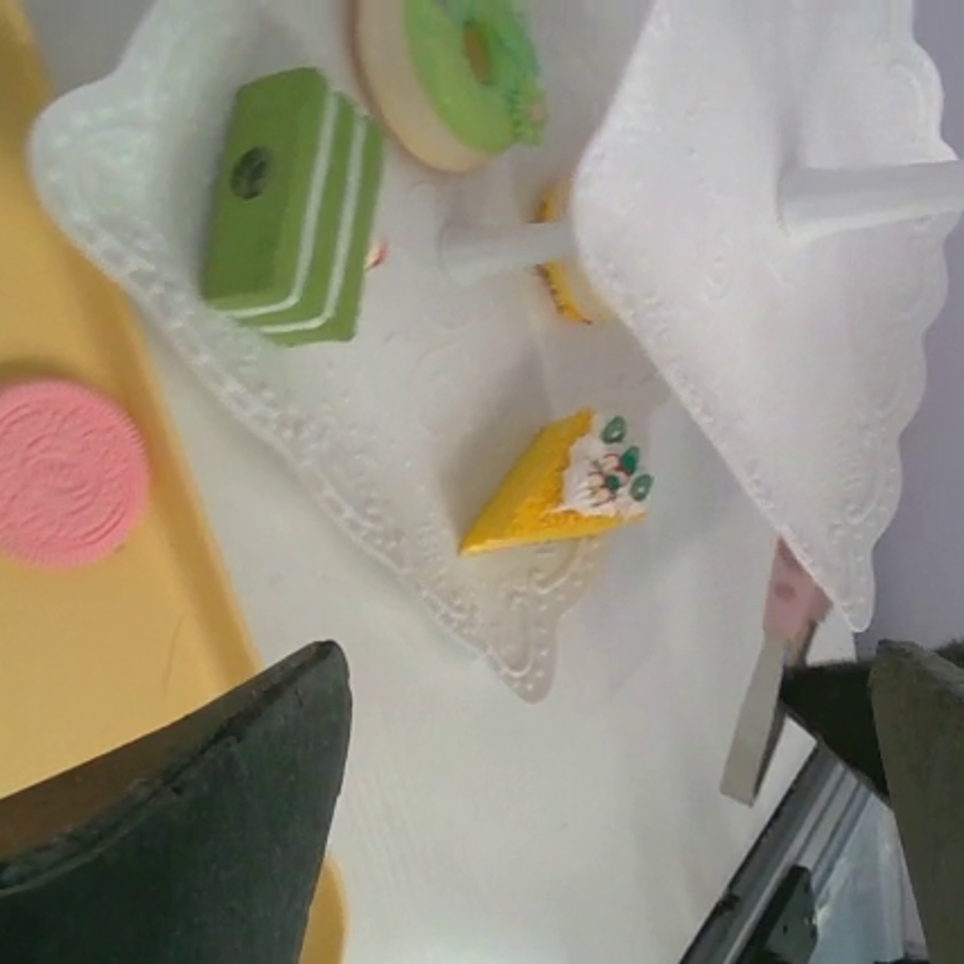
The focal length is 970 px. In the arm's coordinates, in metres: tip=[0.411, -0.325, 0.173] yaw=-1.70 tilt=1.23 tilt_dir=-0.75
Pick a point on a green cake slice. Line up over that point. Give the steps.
Green cake slice: at (294, 208)
Spot straight below the gripper: (53, 617)
Gap right in the image ≈ 0.045 m
Gap up in the image ≈ 0.105 m
Image right, in the arm's axes = (cos(yaw), sin(yaw)) = (cos(-1.70), sin(-1.70)) = (-0.129, -0.992)
Image up, in the arm's axes = (-sin(yaw), cos(yaw)) = (0.992, -0.129)
Move = gap right × image right + gap up × image up = 0.045 × (-0.129, -0.992) + 0.105 × (0.992, -0.129) = (0.098, -0.058) m
Target = tip + move = (0.411, -0.325) + (0.098, -0.058) = (0.509, -0.383) m
Distance to move = √(0.098² + (-0.058)²) = 0.114 m
Lined up before moving (within 0.02 m)? 0.114 ≥ 0.02, so no
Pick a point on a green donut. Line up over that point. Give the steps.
Green donut: at (472, 55)
Spot straight below the gripper: (53, 617)
Gap right in the image ≈ 0.116 m
Gap up in the image ≈ 0.174 m
Image right, in the arm's axes = (cos(yaw), sin(yaw)) = (cos(-1.70), sin(-1.70)) = (-0.129, -0.992)
Image up, in the arm's axes = (-sin(yaw), cos(yaw)) = (0.992, -0.129)
Move = gap right × image right + gap up × image up = 0.116 × (-0.129, -0.992) + 0.174 × (0.992, -0.129) = (0.158, -0.138) m
Target = tip + move = (0.411, -0.325) + (0.158, -0.138) = (0.569, -0.463) m
Distance to move = √(0.158² + (-0.138)²) = 0.210 m
Lined up before moving (within 0.02 m)? 0.210 ≥ 0.02, so no
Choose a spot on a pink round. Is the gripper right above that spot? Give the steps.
Pink round: at (48, 472)
Spot straight below the gripper: (53, 617)
Gap right in the image ≈ -0.005 m
Gap up in the image ≈ 0.035 m
Image right, in the arm's axes = (cos(yaw), sin(yaw)) = (cos(-1.70), sin(-1.70)) = (-0.129, -0.992)
Image up, in the arm's axes = (-sin(yaw), cos(yaw)) = (0.992, -0.129)
Move = gap right × image right + gap up × image up = -0.005 × (-0.129, -0.992) + 0.035 × (0.992, -0.129) = (0.035, 0.000) m
Target = tip + move = (0.411, -0.325) + (0.035, 0.000) = (0.446, -0.325) m
Distance to move = √(0.035² + 0.000²) = 0.035 m
Lined up (within 0.02 m)? 0.035 ≥ 0.02, so no
